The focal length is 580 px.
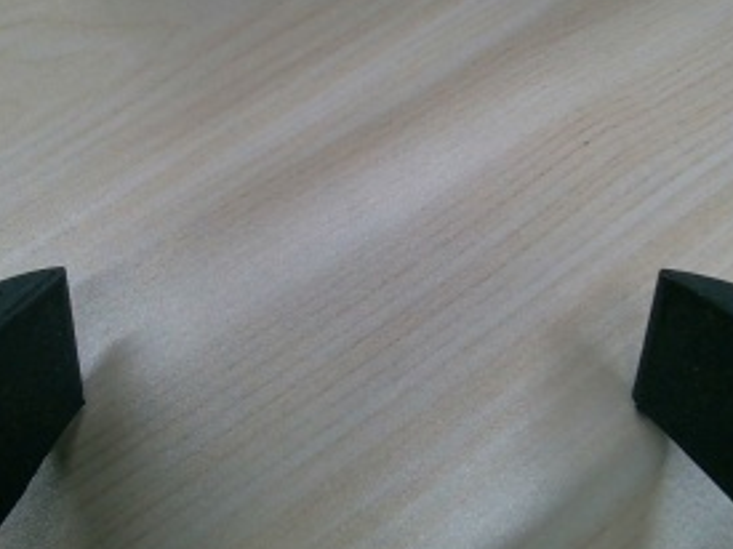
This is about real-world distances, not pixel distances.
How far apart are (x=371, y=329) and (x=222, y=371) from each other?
3.5cm

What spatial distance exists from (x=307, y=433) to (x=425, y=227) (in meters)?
0.06

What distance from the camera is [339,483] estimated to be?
120 millimetres

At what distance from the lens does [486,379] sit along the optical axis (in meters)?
0.13

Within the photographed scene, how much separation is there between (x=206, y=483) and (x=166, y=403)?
0.02m

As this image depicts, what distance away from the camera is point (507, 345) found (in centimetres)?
13.6

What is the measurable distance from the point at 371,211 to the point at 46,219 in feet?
0.27

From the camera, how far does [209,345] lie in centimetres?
13.1

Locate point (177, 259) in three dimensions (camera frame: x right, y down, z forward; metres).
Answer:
(-0.047, -0.004, 0.139)

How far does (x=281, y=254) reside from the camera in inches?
5.57

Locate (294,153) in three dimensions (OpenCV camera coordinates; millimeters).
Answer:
(-20, -33, 154)

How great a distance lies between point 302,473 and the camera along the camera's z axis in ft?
0.39

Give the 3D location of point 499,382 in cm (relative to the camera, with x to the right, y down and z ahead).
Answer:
(2.9, 2.4, 13.2)

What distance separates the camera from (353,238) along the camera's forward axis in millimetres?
145

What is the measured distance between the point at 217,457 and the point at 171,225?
0.06m

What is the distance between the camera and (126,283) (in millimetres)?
135

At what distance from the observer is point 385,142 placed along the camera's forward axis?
0.16m

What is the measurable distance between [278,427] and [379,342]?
0.03 metres
